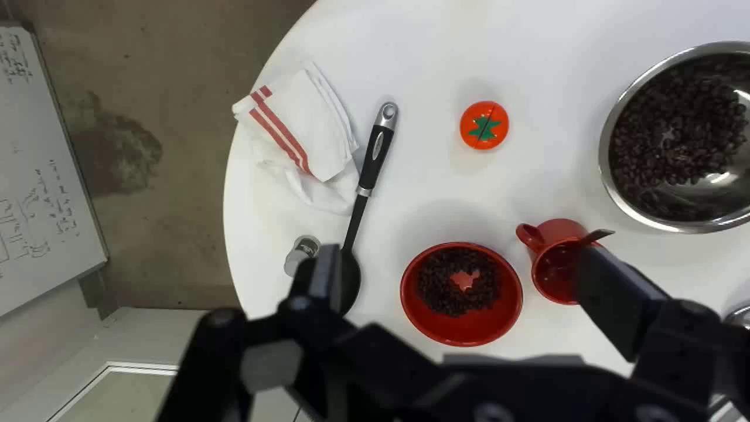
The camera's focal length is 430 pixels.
Should I tell someone to clear more table space for the toy tomato at pixel (485, 123) than for the white towel at pixel (293, 118)?
no

For a product photo, which of the toy tomato at pixel (485, 123) or the white towel at pixel (293, 118) would fit in the smaller light tent?
the toy tomato

